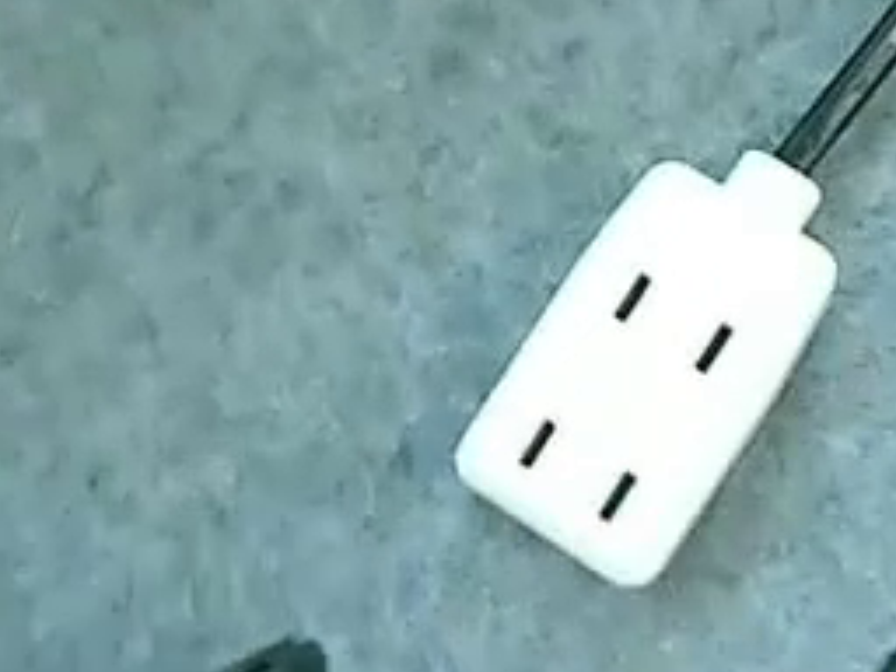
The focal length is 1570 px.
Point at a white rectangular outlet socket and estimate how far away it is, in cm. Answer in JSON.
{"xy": [628, 404], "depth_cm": 20.0}
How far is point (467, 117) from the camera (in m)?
0.230
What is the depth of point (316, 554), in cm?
22.8
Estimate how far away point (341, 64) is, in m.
0.235
